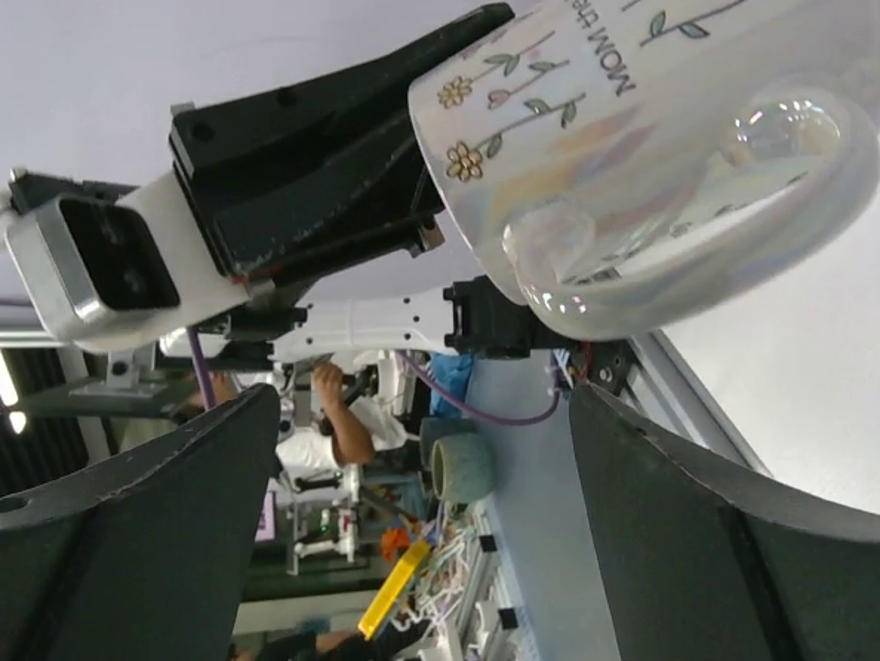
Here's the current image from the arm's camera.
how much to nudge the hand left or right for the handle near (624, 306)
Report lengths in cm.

Right 5 cm

